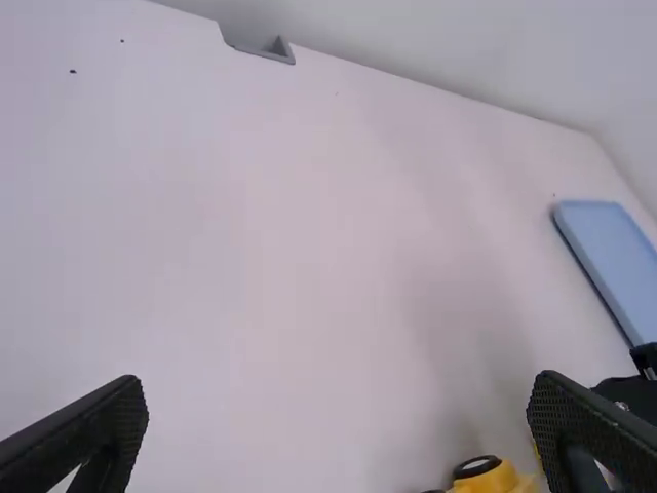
Q: Is the point at (x=180, y=293) nearer to the camera than the point at (x=200, y=467), or the other way round?
A: point at (x=200, y=467)
Q: Is the point at (x=71, y=283) nearer to the camera than the point at (x=412, y=362), or the other way round?
A: point at (x=71, y=283)
Q: Is the point at (x=11, y=222) nearer to the camera than the point at (x=123, y=399), or the other way round?
A: point at (x=123, y=399)
Q: Tell me the distance from the viewpoint to the point at (x=284, y=406). Measure in centimeters. Number only.
A: 19.9
Q: How far does the point at (x=11, y=222) sit from the point at (x=71, y=283), in centimeters? Number only.
A: 3.7
